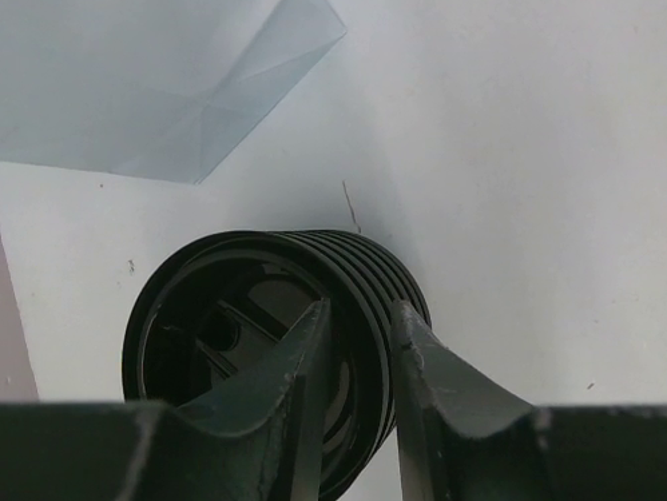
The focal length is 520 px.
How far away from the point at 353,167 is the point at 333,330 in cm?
9.7

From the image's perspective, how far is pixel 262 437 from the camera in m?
0.062

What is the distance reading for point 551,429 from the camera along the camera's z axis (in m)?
0.036

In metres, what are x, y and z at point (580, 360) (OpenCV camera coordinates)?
(0.095, 0.042, 0.195)

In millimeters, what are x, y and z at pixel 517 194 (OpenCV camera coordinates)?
(73, -22, 202)

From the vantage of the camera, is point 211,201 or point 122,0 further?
point 211,201

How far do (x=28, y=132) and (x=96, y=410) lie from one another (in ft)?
0.553

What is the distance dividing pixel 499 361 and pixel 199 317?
119 millimetres

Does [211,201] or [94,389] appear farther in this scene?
[94,389]

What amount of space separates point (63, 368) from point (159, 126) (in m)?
0.193

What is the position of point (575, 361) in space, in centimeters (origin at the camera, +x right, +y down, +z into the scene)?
(9.3, 4.3, 19.6)

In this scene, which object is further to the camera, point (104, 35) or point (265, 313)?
point (265, 313)

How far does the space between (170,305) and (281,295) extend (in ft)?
0.125

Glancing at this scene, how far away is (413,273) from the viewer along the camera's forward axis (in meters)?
0.223

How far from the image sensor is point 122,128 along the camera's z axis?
0.195m

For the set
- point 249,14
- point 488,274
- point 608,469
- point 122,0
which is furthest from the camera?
point 488,274

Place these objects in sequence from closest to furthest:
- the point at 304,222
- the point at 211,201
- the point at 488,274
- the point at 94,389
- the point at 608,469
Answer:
the point at 608,469 < the point at 488,274 < the point at 304,222 < the point at 211,201 < the point at 94,389

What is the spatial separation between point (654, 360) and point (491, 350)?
2.34 inches

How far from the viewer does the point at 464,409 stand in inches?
2.82

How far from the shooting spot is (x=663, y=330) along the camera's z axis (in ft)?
0.597

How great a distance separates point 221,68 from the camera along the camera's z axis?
195 mm

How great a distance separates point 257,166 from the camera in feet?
0.837

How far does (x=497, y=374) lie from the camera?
0.209 metres
